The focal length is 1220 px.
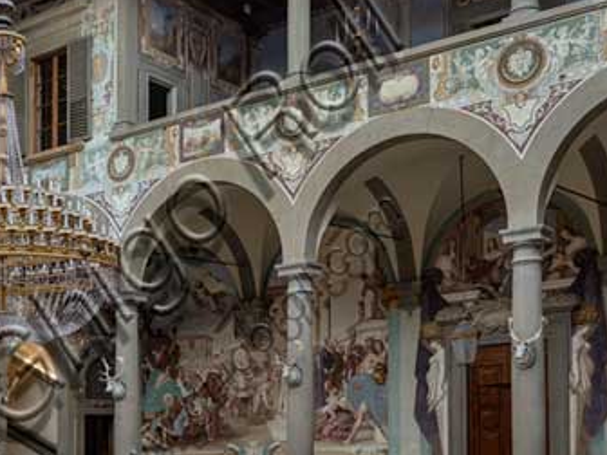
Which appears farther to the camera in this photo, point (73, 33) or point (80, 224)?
point (73, 33)

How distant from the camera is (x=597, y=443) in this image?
1637cm

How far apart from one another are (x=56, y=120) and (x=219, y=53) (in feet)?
9.96

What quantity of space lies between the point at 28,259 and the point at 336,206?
668cm

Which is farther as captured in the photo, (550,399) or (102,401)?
(102,401)

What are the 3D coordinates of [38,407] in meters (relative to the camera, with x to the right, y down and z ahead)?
(-4.43, 3.02, 20.03)

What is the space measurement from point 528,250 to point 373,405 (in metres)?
5.52

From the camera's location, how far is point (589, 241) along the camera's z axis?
16843 millimetres

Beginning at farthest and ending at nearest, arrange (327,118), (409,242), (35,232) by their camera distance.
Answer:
1. (409,242)
2. (327,118)
3. (35,232)

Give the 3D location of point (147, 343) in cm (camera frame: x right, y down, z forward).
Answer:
(-269, 201, 2079)

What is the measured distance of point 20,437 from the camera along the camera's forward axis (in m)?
20.1

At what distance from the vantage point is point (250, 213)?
19.4m

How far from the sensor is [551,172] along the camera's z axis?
1382 centimetres

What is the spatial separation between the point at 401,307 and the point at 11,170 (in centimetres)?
889

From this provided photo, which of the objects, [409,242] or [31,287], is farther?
[409,242]

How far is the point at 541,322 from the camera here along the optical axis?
13.6m

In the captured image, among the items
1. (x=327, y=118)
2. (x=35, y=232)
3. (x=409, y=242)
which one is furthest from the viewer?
(x=409, y=242)

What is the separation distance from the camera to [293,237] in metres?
15.5

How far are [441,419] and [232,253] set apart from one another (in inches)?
169

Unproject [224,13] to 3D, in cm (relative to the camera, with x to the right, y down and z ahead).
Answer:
(-130, -353, 2009)

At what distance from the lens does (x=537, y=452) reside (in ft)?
44.5

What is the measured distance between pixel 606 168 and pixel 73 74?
25.5ft

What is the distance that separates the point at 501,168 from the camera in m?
14.1
